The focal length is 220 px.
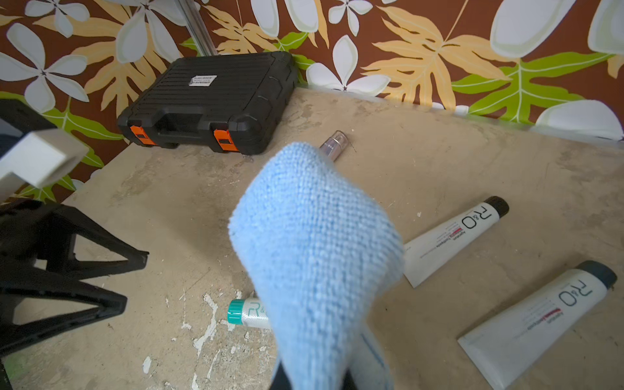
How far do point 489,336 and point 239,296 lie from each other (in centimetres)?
30.8

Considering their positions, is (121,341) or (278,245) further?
(121,341)

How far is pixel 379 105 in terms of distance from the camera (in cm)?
48.7

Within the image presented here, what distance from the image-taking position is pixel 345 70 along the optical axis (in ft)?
1.736

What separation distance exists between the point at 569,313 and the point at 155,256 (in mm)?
556

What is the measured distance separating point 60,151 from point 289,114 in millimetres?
426

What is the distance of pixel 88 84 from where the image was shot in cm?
51.4

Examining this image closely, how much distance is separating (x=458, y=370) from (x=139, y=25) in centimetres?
89.4

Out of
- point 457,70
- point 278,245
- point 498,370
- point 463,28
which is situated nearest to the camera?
point 278,245

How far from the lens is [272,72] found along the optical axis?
49.2 centimetres

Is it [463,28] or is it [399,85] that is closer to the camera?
[463,28]

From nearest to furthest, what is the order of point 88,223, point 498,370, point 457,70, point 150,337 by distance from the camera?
point 88,223 → point 498,370 → point 150,337 → point 457,70

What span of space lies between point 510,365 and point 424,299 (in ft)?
0.293

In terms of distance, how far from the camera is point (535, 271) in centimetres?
27.0

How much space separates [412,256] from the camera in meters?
0.295

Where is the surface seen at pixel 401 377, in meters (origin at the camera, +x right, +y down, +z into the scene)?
(0.100, 0.186, 0.239)

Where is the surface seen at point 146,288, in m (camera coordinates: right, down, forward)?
(-0.262, 0.139, 0.348)

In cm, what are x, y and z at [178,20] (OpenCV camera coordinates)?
(-38.3, -46.9, 63.1)

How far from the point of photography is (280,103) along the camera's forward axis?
19.80 inches

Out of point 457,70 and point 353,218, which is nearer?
point 353,218

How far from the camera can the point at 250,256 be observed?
7.0cm

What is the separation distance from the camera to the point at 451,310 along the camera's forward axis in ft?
0.863

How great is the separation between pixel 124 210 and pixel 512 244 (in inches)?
26.45
